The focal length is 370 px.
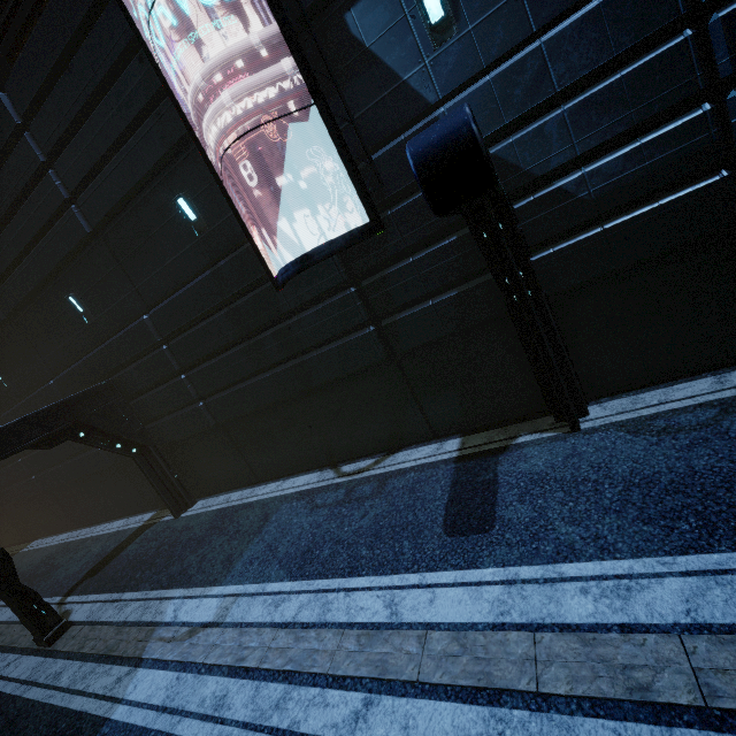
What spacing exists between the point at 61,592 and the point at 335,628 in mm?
10928

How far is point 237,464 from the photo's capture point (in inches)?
452

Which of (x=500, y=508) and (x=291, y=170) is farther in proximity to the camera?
(x=291, y=170)

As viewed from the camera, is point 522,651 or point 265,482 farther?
point 265,482

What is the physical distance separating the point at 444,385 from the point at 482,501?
2.73 meters

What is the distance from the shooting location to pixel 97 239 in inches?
388

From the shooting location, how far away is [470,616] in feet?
14.4

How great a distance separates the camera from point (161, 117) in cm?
767

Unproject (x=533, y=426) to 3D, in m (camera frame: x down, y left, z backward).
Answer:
(1.16, -3.29, -7.34)

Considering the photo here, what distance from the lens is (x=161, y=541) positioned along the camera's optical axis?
11.0 metres

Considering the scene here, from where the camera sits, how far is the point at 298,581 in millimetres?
6422

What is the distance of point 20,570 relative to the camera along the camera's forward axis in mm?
15266

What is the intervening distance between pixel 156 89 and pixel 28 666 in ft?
41.5

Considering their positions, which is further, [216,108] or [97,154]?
[97,154]

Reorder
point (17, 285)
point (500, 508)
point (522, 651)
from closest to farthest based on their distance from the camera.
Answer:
point (522, 651) → point (500, 508) → point (17, 285)

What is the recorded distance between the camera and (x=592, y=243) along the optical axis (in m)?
5.99

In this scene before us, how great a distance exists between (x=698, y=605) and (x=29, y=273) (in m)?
16.0

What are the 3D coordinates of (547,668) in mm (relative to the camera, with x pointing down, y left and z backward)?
(2881, -1724, -3525)

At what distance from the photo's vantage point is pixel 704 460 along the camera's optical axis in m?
4.80

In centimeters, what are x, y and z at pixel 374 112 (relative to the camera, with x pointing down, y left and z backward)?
(-452, -11, -651)

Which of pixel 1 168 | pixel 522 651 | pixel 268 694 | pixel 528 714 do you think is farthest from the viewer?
pixel 1 168

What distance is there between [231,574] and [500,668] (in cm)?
582

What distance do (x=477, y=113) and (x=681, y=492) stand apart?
6114 millimetres
